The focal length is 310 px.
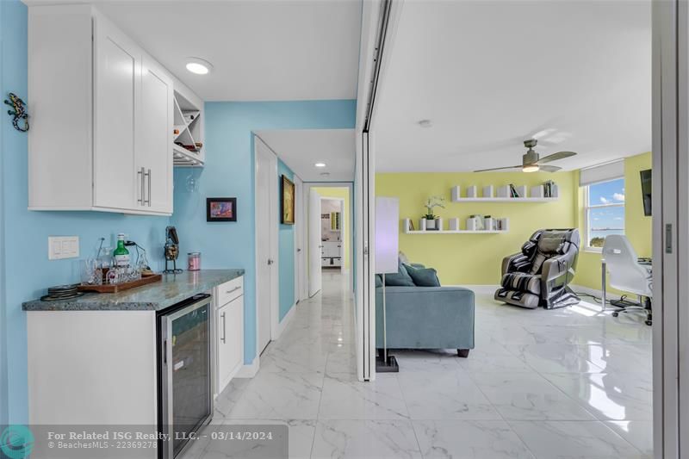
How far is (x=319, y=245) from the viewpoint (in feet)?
18.9

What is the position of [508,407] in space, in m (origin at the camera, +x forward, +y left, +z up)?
(2.11, -1.13, -1.22)

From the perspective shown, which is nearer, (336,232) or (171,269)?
(171,269)

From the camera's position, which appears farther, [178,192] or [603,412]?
[178,192]

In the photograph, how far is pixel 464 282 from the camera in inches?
241

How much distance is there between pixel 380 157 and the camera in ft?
16.1

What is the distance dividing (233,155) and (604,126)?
12.9 ft

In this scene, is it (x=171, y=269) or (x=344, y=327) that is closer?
(x=171, y=269)

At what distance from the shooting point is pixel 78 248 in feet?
5.80

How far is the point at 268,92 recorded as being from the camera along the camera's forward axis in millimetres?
2477

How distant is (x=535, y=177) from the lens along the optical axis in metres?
5.98

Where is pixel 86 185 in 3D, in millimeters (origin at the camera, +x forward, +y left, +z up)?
(1533, 1289, 220)

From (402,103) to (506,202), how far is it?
418cm

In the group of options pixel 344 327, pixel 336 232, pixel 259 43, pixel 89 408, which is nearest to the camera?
pixel 89 408

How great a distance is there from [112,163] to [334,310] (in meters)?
3.56

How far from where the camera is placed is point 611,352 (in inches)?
119

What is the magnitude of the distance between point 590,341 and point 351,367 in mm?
2677

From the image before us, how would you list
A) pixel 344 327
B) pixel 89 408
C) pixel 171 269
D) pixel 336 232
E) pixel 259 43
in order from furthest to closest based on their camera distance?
1. pixel 336 232
2. pixel 344 327
3. pixel 171 269
4. pixel 259 43
5. pixel 89 408

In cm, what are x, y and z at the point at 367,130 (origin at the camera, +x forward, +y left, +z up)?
(234, -17, 76)

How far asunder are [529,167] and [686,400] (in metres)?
4.09

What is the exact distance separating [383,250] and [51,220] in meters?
2.12

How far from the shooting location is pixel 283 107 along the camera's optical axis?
8.61ft

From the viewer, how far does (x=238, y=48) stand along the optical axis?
1908mm
